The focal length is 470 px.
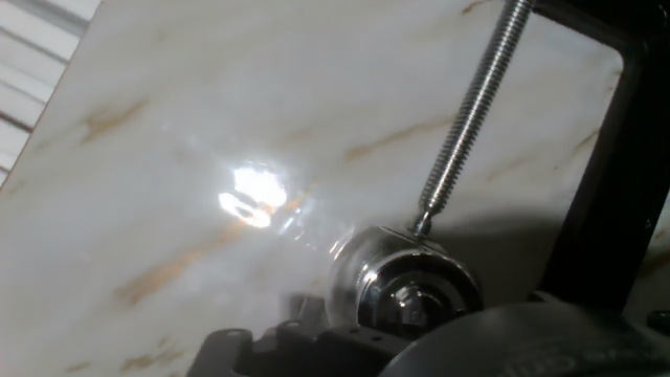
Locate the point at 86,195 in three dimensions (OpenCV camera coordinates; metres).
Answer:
(-0.146, 0.003, 0.272)

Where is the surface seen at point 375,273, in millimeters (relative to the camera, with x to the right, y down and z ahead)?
(14, 36, 203)

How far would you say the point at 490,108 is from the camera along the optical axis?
0.931 ft

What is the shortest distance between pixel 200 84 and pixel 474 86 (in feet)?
0.524

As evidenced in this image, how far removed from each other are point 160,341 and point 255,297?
0.059m

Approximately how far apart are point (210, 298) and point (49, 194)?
0.359 ft

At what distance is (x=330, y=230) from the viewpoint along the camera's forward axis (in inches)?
10.92

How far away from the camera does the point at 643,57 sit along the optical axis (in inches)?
11.10

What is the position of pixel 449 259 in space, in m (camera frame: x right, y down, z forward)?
(0.046, 0.029, 0.203)

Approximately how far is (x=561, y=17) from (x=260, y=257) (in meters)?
0.230

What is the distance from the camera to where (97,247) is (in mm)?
271

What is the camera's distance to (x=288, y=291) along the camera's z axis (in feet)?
0.901

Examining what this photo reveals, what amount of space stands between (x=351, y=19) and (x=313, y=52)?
30mm

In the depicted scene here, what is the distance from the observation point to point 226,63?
0.917 feet

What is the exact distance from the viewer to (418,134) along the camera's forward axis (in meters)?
0.282

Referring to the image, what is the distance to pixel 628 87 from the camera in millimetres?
283

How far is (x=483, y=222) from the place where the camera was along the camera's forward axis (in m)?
0.282

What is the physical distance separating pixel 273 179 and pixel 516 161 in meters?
0.145
